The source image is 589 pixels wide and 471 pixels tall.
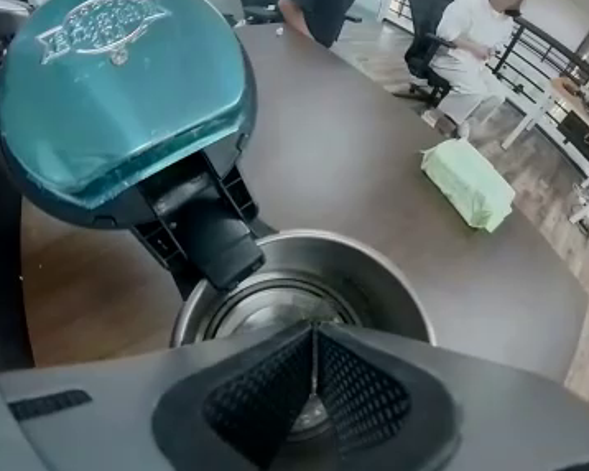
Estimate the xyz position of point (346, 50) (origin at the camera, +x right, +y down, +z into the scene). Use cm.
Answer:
(53.7, -202.0, 223.3)

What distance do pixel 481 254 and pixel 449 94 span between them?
1.541 m

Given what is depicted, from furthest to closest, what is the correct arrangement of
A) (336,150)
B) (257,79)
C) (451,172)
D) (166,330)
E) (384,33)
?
(384,33), (257,79), (336,150), (451,172), (166,330)

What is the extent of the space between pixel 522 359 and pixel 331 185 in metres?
0.403

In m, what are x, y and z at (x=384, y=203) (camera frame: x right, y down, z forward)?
(0.141, -0.049, 0.373)

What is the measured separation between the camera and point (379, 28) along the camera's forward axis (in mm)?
2802

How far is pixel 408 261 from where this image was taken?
33.1 centimetres

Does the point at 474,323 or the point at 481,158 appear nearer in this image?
the point at 474,323

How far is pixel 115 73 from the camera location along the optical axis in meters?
0.071

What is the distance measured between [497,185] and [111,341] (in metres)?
0.585

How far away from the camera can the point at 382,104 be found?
1.654 feet

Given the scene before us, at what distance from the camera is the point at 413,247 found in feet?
1.119

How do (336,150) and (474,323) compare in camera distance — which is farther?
(336,150)

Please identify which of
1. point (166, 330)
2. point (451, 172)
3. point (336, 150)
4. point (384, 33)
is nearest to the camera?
point (166, 330)

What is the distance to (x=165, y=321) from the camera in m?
0.265

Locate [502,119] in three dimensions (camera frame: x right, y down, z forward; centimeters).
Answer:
(227.9, -122.9, 199.2)

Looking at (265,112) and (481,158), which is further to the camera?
(265,112)

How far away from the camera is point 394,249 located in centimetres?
33.8

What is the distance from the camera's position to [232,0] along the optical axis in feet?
6.511

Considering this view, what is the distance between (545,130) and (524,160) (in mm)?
1076

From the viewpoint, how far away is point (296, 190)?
371 mm

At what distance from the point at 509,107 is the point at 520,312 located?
133.94 inches

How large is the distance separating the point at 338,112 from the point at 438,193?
26.1 cm
